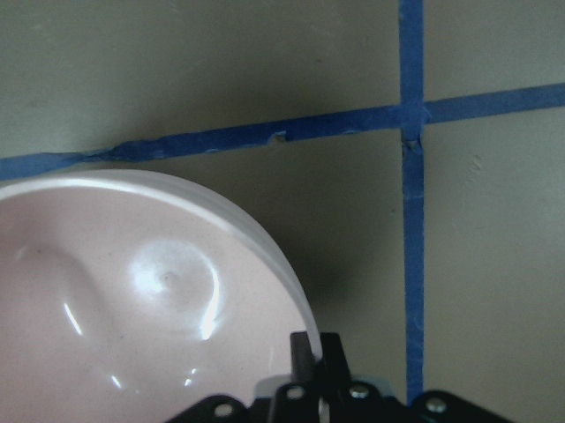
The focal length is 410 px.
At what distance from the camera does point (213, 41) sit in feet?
0.529

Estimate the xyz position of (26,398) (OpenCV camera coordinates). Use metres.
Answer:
(-0.117, 0.085, 0.181)

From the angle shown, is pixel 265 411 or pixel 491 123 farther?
pixel 491 123

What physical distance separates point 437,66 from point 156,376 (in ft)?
0.649

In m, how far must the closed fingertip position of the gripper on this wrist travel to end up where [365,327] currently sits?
0.065

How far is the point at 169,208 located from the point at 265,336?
0.073 metres

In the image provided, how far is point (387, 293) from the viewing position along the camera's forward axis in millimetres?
209

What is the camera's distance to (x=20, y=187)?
135mm

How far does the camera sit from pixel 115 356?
0.678 ft

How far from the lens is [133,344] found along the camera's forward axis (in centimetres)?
20.8

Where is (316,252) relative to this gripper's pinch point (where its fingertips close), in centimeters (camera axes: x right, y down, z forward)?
(0.3, -3.9, 3.9)

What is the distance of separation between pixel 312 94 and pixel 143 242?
101 millimetres

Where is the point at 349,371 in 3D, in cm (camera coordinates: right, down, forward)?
(2.0, 5.2, 13.0)

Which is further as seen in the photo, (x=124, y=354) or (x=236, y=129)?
(x=124, y=354)

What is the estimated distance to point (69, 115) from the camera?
0.562 feet

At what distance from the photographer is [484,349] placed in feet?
0.734

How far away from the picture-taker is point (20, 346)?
7.22 inches

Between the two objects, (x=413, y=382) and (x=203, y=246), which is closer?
(x=203, y=246)

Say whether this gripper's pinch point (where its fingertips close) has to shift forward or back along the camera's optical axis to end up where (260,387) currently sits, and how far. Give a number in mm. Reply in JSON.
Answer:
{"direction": "back", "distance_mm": 43}

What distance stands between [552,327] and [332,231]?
135 millimetres

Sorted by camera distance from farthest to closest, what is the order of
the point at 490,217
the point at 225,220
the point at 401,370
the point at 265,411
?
the point at 401,370
the point at 490,217
the point at 225,220
the point at 265,411

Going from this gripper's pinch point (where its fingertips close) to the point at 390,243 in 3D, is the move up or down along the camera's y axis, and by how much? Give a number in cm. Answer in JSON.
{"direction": "up", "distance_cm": 4.3}

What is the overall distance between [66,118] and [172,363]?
129mm

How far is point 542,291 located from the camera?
21.0cm

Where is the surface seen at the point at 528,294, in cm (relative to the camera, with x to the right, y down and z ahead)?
(12.4, 4.5, 21.0)

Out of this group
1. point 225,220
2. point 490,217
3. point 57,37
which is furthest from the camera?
point 490,217

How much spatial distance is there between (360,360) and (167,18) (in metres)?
0.192
